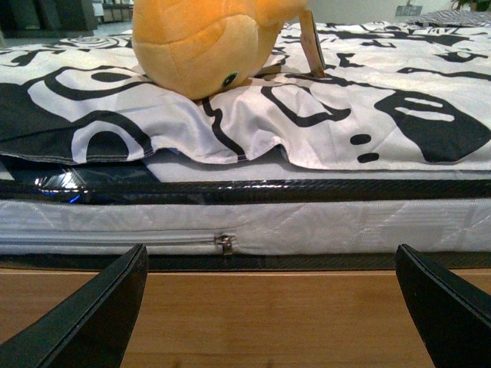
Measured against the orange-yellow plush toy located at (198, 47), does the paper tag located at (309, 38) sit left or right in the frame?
right
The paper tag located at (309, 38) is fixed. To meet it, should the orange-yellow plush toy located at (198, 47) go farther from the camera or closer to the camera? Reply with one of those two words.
farther
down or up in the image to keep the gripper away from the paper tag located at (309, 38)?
down
